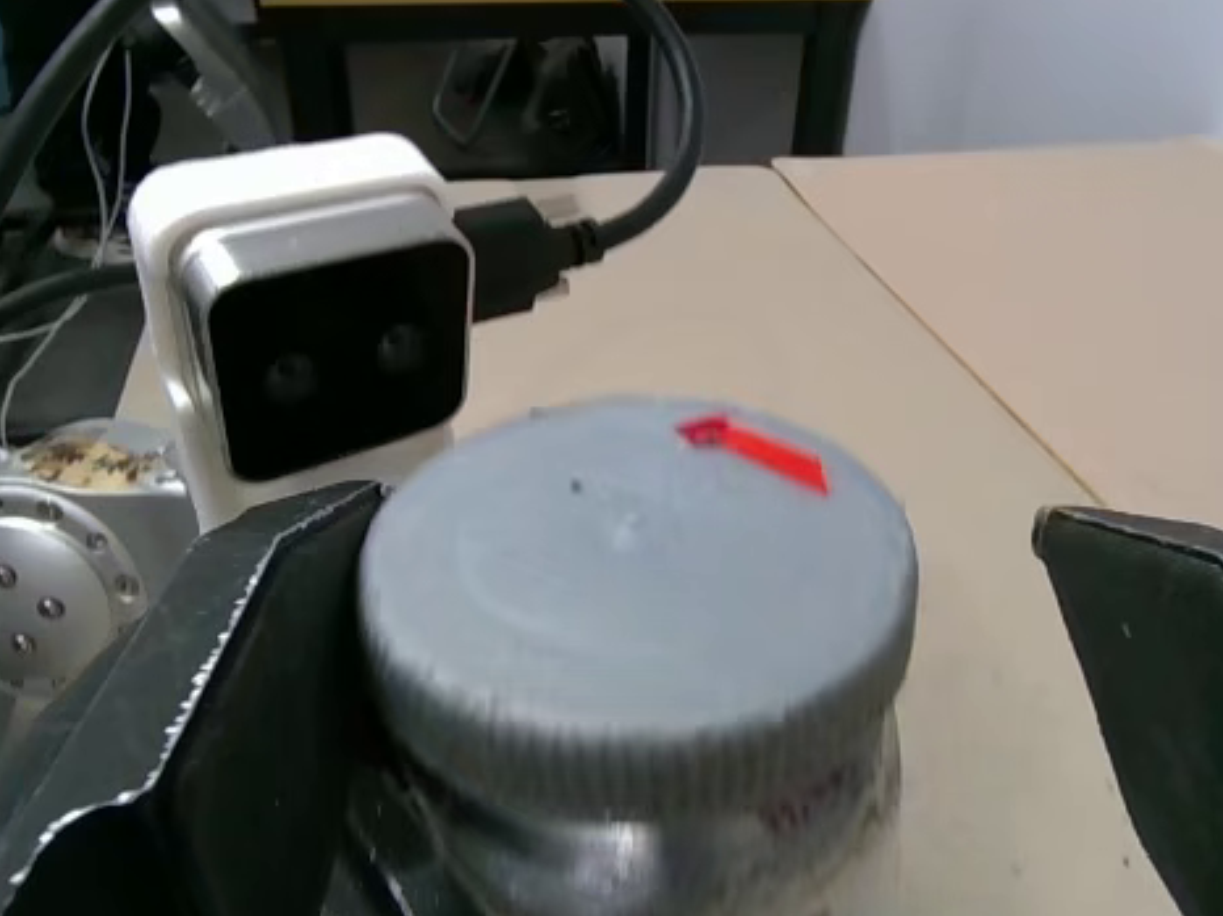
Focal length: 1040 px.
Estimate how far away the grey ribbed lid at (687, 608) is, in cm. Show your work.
Actual span ≈ 4.5 cm
Opposite edges: (360, 608), (914, 608)
Span in pixels = 914 - 360 = 554 px
Distance from the camera = focal length × actual span / span in pixels = 1040 × 4.5 / 554 = 8.4 cm
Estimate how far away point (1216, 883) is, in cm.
7.6
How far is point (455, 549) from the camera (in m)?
0.088
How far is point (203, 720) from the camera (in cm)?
6.1
